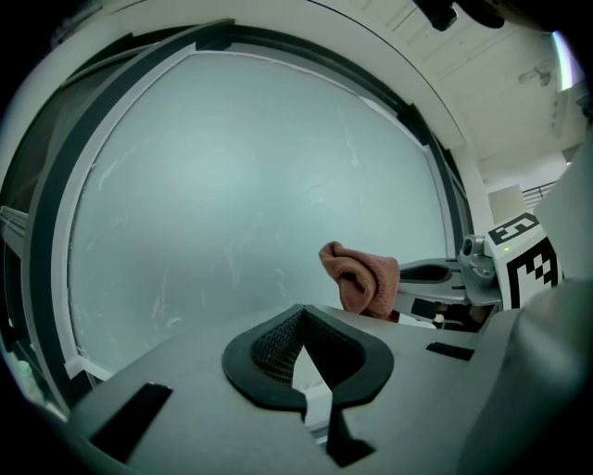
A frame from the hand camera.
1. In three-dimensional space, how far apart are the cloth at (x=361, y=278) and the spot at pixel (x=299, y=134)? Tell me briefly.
Straight line: 396 millimetres.
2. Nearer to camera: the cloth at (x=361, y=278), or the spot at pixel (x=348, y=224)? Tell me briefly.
Looks like the cloth at (x=361, y=278).
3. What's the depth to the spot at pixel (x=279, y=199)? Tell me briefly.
The spot at pixel (x=279, y=199) sits about 293 millimetres away.
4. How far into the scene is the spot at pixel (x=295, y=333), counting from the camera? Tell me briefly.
Looks like 90 millimetres.
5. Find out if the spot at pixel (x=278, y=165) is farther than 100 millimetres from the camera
Yes
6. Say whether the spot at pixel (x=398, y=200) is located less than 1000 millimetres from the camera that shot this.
Yes
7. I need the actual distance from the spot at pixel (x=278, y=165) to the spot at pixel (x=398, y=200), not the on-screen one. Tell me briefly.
I'd say 467 millimetres.
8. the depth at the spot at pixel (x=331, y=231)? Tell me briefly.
That's 327 millimetres.
